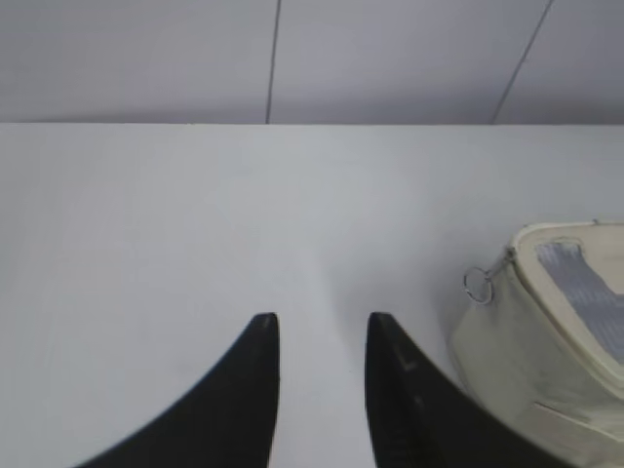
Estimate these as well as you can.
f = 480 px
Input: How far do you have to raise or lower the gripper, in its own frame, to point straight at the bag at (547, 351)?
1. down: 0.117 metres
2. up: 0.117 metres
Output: 1
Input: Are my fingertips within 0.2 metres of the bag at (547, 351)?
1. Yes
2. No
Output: 2
